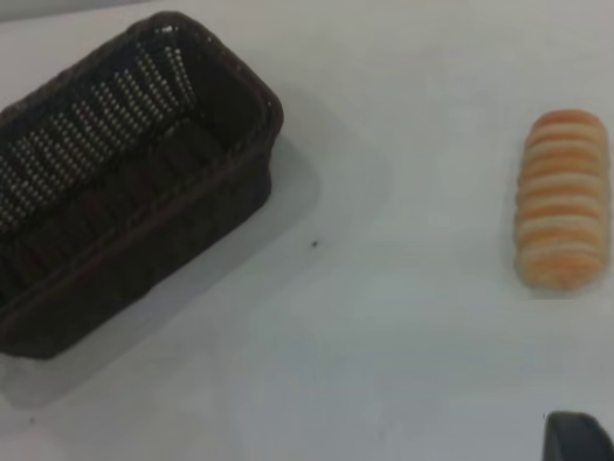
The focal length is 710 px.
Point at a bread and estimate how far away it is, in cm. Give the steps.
Position in the image: (563, 219)
Opposite edges: (517, 200), (609, 200)
Apparent size = 609 − 517 = 92 px
Real size ≈ 6.2 cm
Distance from the camera = focal length × real size ÷ apparent size = 710 × 6.2 ÷ 92 = 47.8 cm
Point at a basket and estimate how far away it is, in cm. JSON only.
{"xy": [133, 160], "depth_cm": 60.0}
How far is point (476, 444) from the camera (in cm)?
44.9
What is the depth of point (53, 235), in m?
0.580
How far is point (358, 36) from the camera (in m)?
0.670
